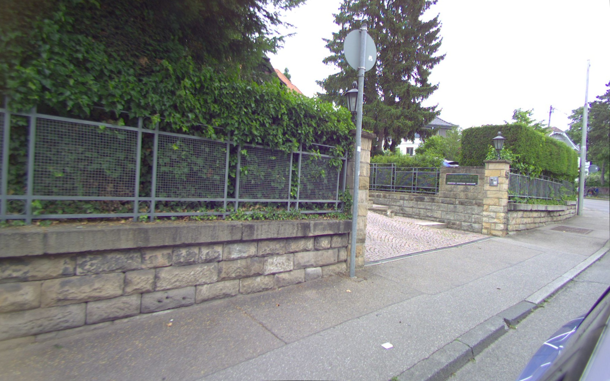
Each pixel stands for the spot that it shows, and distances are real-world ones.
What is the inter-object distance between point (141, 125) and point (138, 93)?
0.30 meters

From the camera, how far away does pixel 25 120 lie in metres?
2.58

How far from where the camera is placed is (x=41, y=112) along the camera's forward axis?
2552mm

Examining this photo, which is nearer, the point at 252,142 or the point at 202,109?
the point at 202,109

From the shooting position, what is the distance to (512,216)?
30.3ft

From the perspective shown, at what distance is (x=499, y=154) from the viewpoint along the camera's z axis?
934 cm

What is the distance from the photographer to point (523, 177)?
32.7ft

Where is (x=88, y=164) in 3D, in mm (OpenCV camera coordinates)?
(-1929, -191, 2860)

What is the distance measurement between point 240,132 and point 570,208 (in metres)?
16.8

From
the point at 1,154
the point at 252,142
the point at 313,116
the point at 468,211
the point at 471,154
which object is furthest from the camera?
the point at 471,154

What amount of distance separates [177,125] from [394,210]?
8.07 m

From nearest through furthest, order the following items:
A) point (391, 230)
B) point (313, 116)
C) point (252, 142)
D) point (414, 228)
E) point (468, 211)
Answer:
point (252, 142) → point (313, 116) → point (391, 230) → point (414, 228) → point (468, 211)

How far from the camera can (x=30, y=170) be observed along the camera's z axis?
2562mm

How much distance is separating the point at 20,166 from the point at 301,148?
2917 mm

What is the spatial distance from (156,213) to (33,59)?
156cm

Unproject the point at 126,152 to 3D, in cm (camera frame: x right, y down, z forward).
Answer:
(-170, -32, 306)

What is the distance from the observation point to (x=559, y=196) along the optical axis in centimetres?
1284

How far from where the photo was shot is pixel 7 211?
2465mm

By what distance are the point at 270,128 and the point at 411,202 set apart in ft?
28.0

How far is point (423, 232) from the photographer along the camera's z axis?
27.4ft

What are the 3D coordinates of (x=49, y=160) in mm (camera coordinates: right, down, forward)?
(-2150, -214, 2697)

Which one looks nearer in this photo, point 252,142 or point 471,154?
point 252,142

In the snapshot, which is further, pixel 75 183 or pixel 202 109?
pixel 202 109
